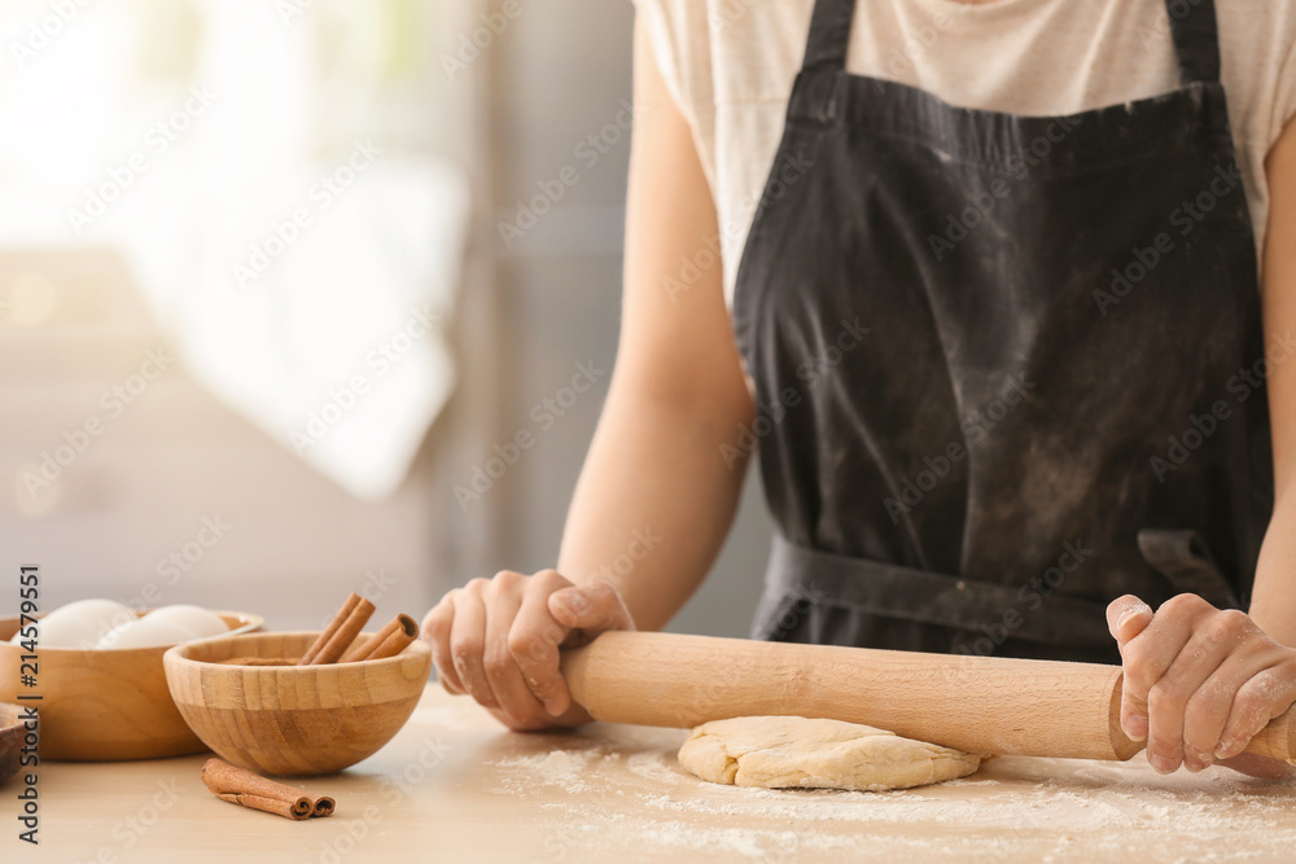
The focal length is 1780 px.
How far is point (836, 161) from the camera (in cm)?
119.9
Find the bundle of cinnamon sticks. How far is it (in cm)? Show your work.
Position in the image: (262, 792)
Edges: (202, 773), (332, 814)
Size in pixels = sqrt((332 - 202)^2 + (814 - 773)^2) = 136 px
Physical size ≈ 6.8 cm
Distance from the camera = focal length * physical size / size in pixels = 1780 * 6.8 / 136 = 89.0 cm
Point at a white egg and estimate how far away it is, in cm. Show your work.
Position in the image: (147, 635)
Edges: (99, 640), (196, 634)
Size in pixels = sqrt((196 - 99)^2 + (640 - 634)^2) = 97 px
Physical size ≈ 5.4 cm
Distance from the camera = focal length * physical size / size in pixels = 1780 * 5.4 / 97 = 99.1 cm
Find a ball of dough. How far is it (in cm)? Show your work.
Position in the image: (817, 755)
Edges: (682, 748), (980, 763)
Size in pixels = sqrt((980 - 682)^2 + (763 - 748)^2) = 298 px
Physical size ≈ 15.5 cm
Distance from the camera = focal length * physical size / size in pixels = 1780 * 15.5 / 298 = 92.6 cm
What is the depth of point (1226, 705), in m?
0.866
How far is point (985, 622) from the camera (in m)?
1.165
